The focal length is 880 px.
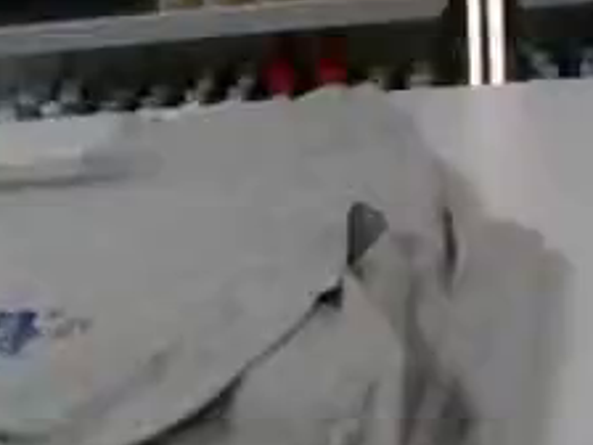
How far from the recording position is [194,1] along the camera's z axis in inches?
53.25

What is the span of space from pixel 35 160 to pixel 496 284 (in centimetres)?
33.3

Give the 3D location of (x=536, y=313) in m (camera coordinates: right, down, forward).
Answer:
(0.089, 0.034, 0.317)

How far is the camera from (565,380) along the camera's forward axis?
27.8 centimetres

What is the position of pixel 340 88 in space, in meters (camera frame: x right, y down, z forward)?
(0.028, -0.082, 0.565)

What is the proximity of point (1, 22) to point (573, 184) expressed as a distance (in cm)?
115.0

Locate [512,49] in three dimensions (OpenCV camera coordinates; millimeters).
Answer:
(297, -235, 1219)

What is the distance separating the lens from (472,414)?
0.268 metres

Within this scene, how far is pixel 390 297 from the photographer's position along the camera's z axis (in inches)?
12.52

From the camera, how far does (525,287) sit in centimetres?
33.4

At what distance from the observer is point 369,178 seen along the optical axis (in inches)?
16.98

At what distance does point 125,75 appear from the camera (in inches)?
62.29

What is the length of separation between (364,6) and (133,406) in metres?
1.088

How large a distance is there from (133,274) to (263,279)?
68 millimetres

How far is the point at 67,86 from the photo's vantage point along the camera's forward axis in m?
1.544

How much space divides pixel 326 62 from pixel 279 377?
1.178 m

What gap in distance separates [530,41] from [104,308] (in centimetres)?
122.0

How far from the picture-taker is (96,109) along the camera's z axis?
1.480 m
